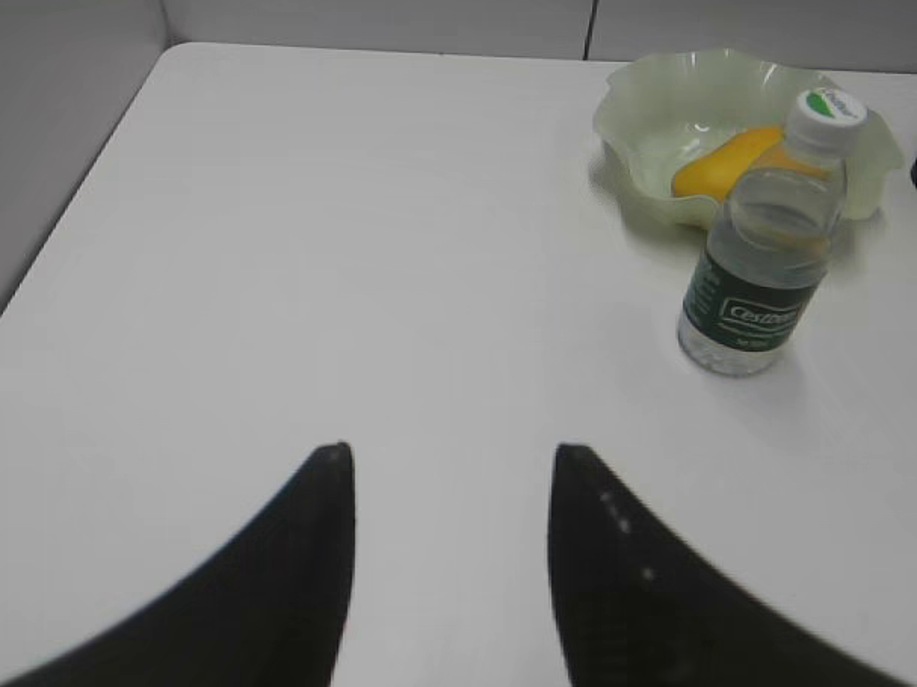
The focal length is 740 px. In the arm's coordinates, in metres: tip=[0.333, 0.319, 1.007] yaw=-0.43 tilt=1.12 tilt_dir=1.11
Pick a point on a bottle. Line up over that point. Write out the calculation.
Bottle: at (760, 269)
Where the gripper would land: below the picture
Offset right in the picture ~ 0.173 m
Offset up in the picture ~ 0.217 m
Picture right, in the arm's axes = (cos(yaw), sin(yaw)) = (cos(-0.43), sin(-0.43)) = (0.909, -0.417)
Picture up, in the arm's axes = (-sin(yaw), cos(yaw)) = (0.417, 0.909)
Move = offset right * picture right + offset up * picture up = 0.173 * (0.909, -0.417) + 0.217 * (0.417, 0.909) = (0.248, 0.125) m
New position = tip + move = (0.333, 0.319) + (0.248, 0.125) = (0.581, 0.444) m
Length of the move = sqrt(0.248**2 + 0.125**2) = 0.278 m
Lined up to begin with (within 0.02 m)? 0.278 >= 0.02, so no
